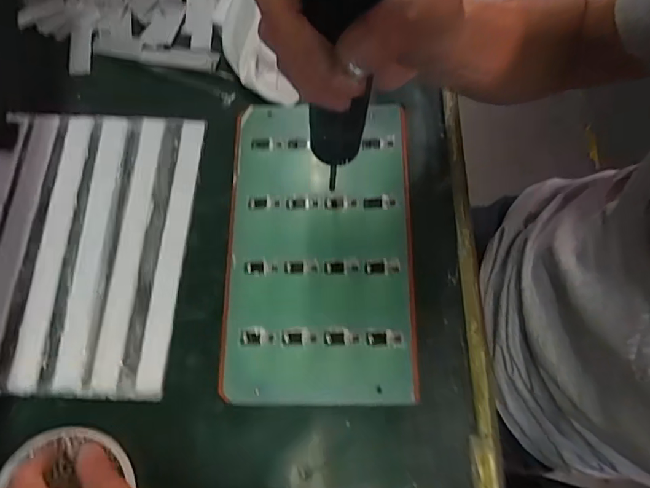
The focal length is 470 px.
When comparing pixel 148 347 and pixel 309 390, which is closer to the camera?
pixel 309 390

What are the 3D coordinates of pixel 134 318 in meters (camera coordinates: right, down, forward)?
(-0.158, 0.062, 0.387)

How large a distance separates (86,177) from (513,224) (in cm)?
46.5

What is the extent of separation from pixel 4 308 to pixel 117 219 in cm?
11.7

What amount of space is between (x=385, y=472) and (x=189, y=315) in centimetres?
19.7

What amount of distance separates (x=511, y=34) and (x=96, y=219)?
1.192ft

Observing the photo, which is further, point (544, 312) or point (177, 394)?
point (544, 312)

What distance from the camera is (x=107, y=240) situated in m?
0.41

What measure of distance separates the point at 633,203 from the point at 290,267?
0.26 m

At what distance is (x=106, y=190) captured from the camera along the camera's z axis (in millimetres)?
418

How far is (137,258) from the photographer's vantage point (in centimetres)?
40.4

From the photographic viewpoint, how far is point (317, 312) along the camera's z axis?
1.182 feet

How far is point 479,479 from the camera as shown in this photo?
1.141 ft

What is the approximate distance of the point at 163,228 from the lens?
0.41 m

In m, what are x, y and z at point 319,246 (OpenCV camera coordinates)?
(-0.005, 0.002, 0.380)

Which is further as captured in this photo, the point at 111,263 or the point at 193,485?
the point at 111,263

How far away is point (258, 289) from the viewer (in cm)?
36.7

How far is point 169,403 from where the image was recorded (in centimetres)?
36.3

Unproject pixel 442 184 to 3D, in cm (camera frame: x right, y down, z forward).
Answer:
(10.6, -5.4, 41.9)

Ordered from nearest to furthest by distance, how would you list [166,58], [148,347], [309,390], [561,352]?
1. [309,390]
2. [148,347]
3. [561,352]
4. [166,58]

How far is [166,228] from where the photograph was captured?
0.41 meters

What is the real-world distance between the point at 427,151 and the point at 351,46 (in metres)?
0.26

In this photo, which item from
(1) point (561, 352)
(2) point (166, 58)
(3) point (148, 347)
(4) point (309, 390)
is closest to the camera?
(4) point (309, 390)
